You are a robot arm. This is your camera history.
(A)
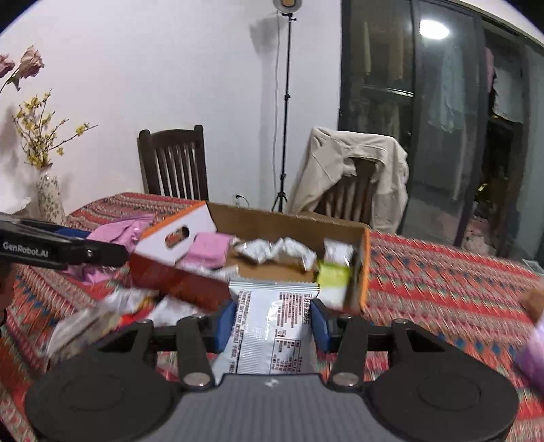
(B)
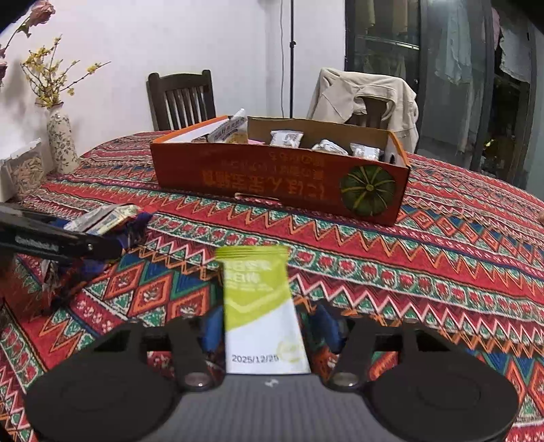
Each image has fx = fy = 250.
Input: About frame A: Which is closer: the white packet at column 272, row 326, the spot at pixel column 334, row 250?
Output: white packet at column 272, row 326
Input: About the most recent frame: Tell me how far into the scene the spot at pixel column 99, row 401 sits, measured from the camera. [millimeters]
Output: 39
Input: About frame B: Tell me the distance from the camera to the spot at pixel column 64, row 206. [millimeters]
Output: 314
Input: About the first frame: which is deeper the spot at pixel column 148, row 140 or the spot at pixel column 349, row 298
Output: spot at pixel column 148, row 140
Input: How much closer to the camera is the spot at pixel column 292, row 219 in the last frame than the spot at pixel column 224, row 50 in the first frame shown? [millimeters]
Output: 865
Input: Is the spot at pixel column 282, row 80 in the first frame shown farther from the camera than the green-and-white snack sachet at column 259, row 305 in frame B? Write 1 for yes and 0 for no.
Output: 1
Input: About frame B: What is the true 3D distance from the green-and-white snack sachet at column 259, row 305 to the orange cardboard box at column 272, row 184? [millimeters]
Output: 176
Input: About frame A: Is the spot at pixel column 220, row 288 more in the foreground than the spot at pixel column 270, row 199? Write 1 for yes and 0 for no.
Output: 1
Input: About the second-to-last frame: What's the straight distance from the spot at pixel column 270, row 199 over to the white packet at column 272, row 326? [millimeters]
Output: 1946
